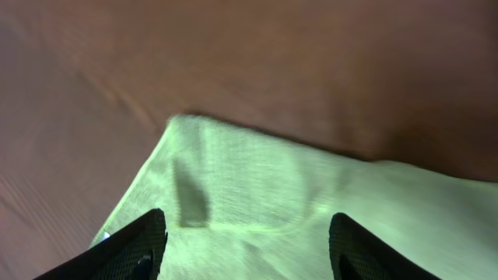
Prompt: How far across, left or right, is the cloth at (250, 190) from the jaws? In centimetres, please.
Response: Right 0.2 centimetres

Prompt: Estimate the distance between the camera and the cloth at (250, 190). In centimetres, please.
Response: 20.8 centimetres

